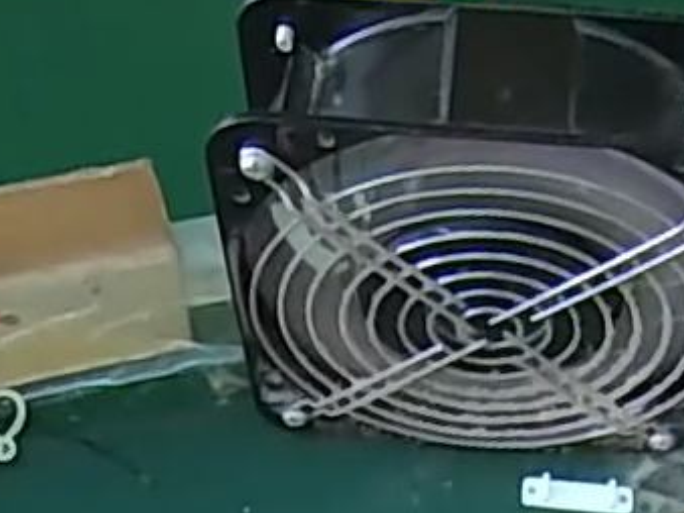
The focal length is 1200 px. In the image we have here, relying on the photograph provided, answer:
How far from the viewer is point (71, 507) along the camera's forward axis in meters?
0.41

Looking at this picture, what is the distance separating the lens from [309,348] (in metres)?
0.37

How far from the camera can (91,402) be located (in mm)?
431

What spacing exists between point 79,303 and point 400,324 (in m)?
0.15

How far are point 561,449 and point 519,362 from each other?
0.200 ft

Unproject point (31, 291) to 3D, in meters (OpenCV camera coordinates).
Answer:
(-0.112, 0.013, 0.455)

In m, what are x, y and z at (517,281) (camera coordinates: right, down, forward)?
(0.049, 0.007, 0.333)

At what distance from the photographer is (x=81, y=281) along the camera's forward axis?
457 mm

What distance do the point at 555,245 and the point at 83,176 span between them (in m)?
0.18

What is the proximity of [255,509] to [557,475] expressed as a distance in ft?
0.33

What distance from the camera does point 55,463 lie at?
1.370ft

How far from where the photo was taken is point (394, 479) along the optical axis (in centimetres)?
40.6

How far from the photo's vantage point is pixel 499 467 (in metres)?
0.41

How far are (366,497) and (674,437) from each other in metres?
0.11

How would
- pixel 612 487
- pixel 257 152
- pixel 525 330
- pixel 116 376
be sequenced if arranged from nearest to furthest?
pixel 257 152, pixel 525 330, pixel 612 487, pixel 116 376

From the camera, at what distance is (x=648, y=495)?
395 mm

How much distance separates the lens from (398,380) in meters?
0.38

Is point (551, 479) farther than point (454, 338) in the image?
Yes

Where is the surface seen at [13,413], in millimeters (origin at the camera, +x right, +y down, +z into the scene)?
(-112, 54, 428)

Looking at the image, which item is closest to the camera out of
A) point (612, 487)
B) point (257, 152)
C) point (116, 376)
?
point (257, 152)

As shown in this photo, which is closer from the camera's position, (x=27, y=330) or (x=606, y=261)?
(x=606, y=261)

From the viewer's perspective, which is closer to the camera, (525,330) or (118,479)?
(525,330)

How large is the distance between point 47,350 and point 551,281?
0.20 m
